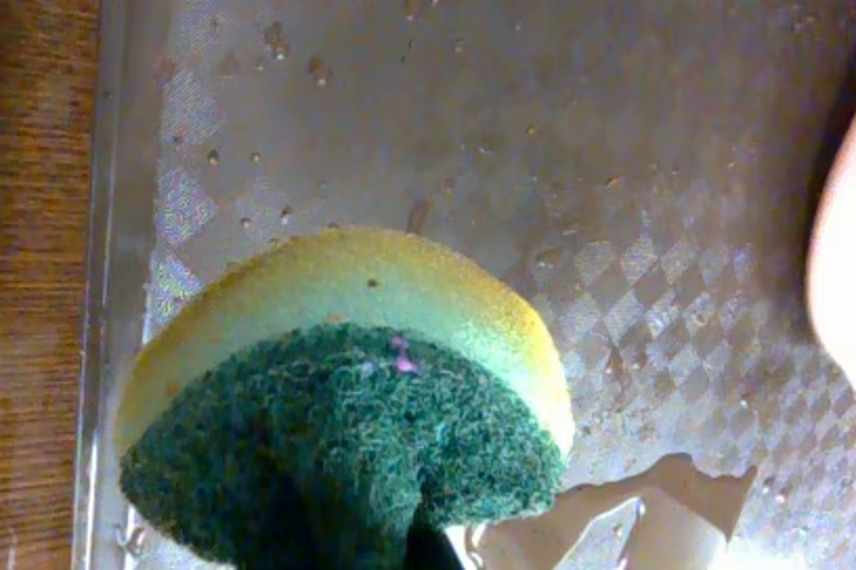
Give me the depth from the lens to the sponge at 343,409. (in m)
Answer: 0.076 m from the camera.
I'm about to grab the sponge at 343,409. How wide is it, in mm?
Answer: Probably around 39 mm.
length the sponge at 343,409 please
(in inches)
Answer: Best guess, 2.2 in.
